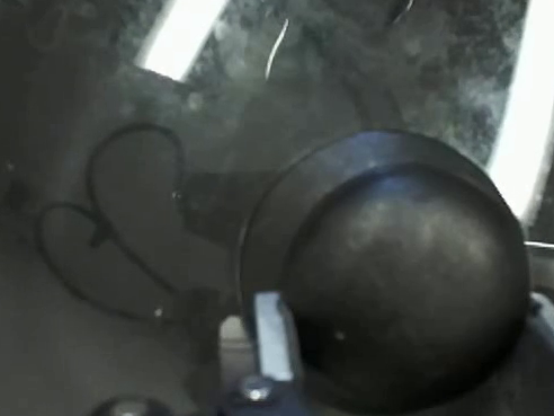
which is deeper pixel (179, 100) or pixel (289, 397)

pixel (179, 100)

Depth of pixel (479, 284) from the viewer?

6.0 inches

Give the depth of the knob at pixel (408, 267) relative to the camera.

5.9 inches

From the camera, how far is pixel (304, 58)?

7.8 inches

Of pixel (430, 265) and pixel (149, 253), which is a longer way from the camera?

pixel (149, 253)

